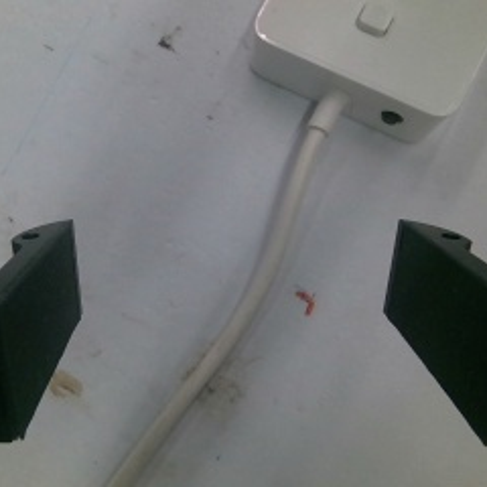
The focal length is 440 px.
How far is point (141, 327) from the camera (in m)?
0.20
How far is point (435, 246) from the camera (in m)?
0.09
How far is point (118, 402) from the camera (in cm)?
19.2
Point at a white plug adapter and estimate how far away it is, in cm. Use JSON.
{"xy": [392, 51], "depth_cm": 16.8}
